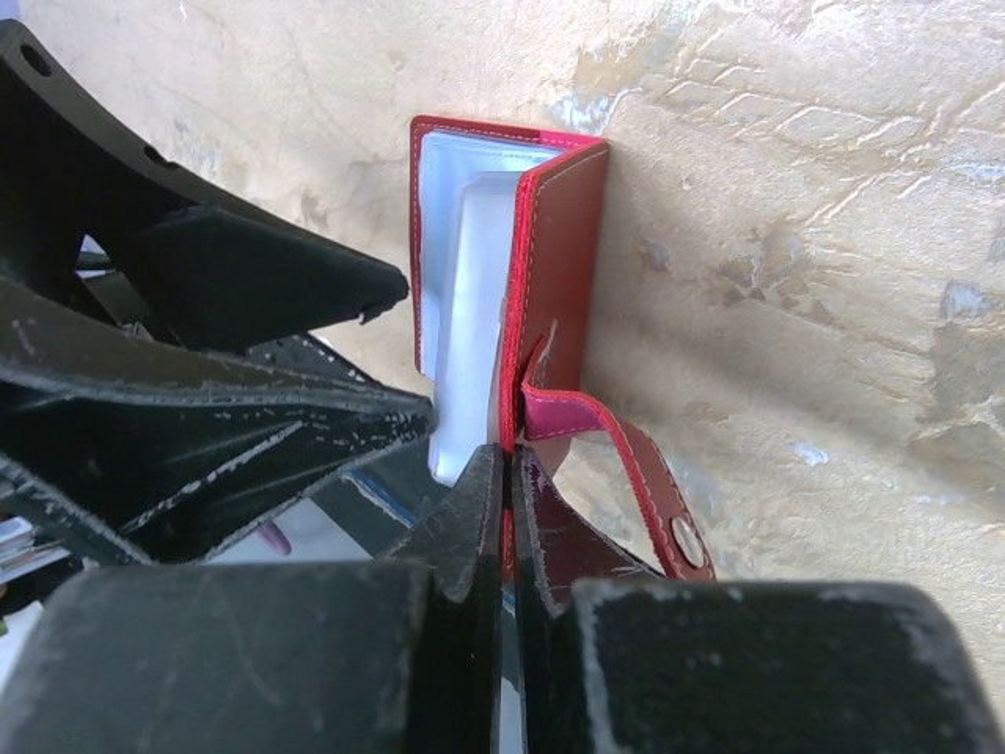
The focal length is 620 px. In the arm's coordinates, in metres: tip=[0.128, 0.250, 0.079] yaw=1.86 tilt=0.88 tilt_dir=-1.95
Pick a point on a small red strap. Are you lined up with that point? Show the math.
Small red strap: at (553, 412)
Where the gripper would land if it went straight down: (656, 386)
Offset right in the image ≈ 0.016 m (measured in the arm's xy plane; from this camera angle, the point appears left of the landing spot)
Offset up in the image ≈ 0.018 m (measured in the arm's xy plane; from this camera angle, the point appears below the landing spot)
Image right, in the arm's axes = (cos(yaw), sin(yaw)) = (cos(1.86), sin(1.86)) = (-0.285, 0.958)
Image up, in the arm's axes = (-sin(yaw), cos(yaw)) = (-0.958, -0.285)
Move = offset right * image right + offset up * image up = 0.016 * (-0.285, 0.958) + 0.018 * (-0.958, -0.285) = (-0.022, 0.010) m
New position = tip + move = (0.128, 0.250) + (-0.022, 0.010) = (0.106, 0.260) m
Length of the move = sqrt((-0.022)^2 + 0.010^2) = 0.024 m
Lined up (within 0.02 m)? 0.024 >= 0.02, so no
